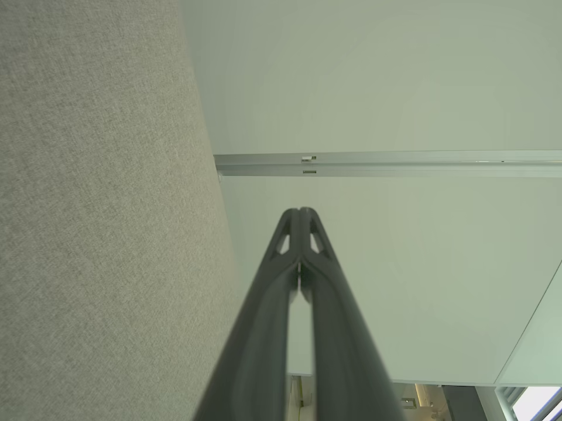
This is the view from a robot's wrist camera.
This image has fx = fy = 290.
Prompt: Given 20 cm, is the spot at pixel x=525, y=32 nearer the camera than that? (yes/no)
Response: No.

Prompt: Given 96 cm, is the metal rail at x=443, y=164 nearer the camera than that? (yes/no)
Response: Yes.

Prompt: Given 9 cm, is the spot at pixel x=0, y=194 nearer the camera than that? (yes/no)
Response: No.

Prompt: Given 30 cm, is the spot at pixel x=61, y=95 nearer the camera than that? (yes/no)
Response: Yes.

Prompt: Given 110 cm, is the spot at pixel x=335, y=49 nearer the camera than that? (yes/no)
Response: Yes.

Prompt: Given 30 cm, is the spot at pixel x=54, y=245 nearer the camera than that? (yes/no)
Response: Yes.

